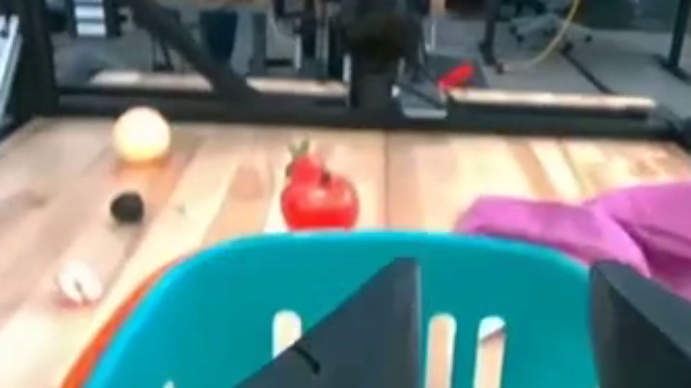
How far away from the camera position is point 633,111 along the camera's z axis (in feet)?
2.69

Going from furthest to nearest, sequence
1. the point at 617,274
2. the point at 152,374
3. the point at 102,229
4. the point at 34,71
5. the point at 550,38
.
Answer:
the point at 550,38, the point at 34,71, the point at 102,229, the point at 152,374, the point at 617,274

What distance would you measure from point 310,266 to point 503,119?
1.646 ft

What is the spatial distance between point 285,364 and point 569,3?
15.142 ft

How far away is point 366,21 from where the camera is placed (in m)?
0.56

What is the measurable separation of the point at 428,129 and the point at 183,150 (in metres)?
0.27

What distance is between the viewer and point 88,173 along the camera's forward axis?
2.155 ft

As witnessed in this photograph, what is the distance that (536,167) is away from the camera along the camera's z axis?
0.69 meters

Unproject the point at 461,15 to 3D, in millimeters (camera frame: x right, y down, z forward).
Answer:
(101, -154, 575)

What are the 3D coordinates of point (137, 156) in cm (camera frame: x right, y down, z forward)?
(-18.8, -3.5, 66.7)

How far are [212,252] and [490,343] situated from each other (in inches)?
5.67

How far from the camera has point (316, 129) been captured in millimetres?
778

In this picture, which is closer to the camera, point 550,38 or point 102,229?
point 102,229

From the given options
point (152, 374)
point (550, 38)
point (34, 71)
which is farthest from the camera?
point (550, 38)

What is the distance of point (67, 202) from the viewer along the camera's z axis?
1.977 ft

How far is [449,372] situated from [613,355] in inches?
10.43

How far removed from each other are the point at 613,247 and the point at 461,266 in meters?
0.18

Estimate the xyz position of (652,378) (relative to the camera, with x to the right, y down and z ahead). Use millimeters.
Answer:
(37, 22, 78)

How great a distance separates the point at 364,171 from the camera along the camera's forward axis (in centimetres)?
67.6

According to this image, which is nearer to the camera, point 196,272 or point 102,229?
point 196,272

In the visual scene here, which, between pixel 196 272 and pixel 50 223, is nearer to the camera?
pixel 196 272

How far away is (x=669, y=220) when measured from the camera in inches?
20.38

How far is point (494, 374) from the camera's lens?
1.133 ft
